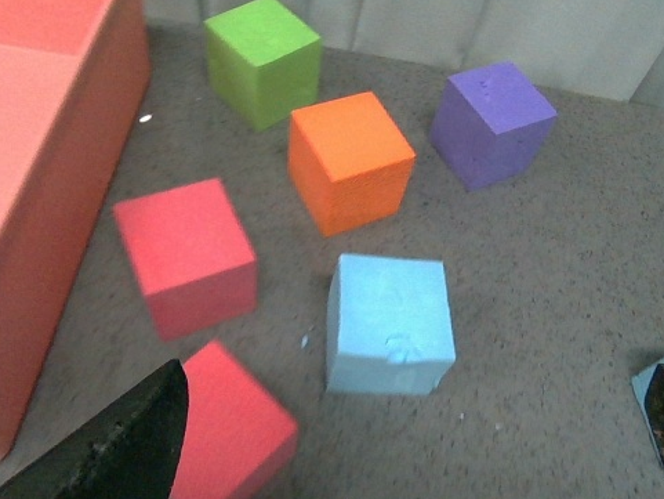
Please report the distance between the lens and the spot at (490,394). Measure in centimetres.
32.8cm
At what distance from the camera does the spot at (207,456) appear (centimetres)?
23.0cm
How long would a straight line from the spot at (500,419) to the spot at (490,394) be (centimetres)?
1.6cm
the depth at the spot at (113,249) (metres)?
0.354m
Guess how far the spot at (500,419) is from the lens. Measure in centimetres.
31.9cm
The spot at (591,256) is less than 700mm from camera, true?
yes
